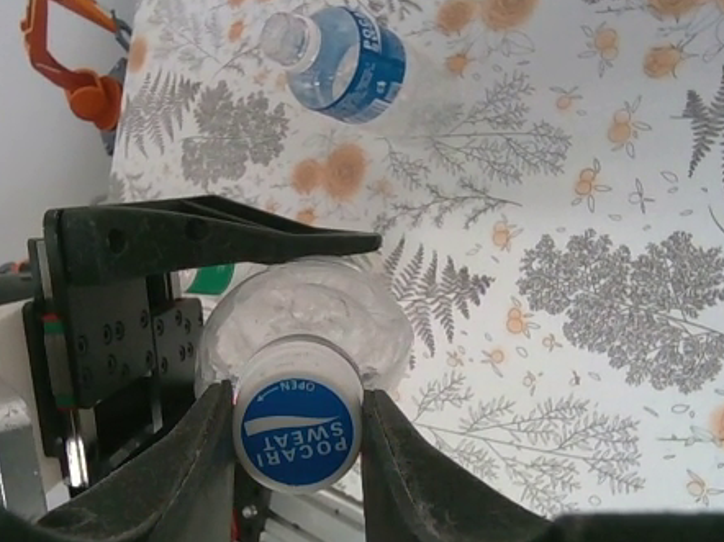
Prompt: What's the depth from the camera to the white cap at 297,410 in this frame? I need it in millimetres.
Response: about 136 millimetres

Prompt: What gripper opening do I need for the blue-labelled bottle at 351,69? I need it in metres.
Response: about 0.064 metres

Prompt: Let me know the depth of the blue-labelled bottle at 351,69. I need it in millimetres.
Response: about 381 millimetres

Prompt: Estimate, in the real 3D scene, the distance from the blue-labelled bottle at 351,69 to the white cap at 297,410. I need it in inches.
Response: about 11.7 inches

